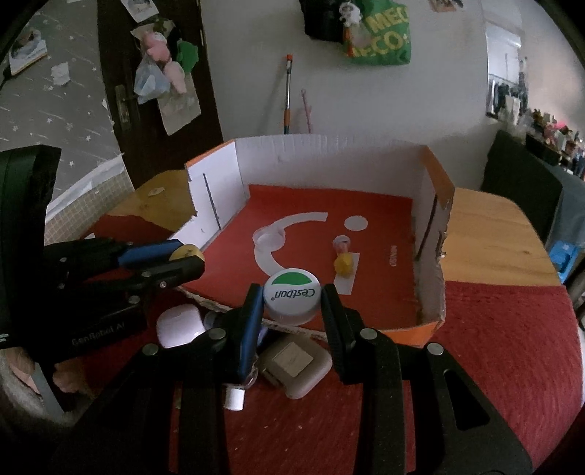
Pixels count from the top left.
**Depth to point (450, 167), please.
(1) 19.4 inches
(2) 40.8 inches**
(2)

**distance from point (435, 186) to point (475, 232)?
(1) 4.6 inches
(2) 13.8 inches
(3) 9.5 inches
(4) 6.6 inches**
(4)

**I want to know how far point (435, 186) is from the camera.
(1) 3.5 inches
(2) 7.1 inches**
(2)

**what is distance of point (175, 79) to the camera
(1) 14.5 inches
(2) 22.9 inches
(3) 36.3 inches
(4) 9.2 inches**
(3)

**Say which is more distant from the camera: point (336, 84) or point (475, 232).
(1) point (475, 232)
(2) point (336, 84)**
(2)

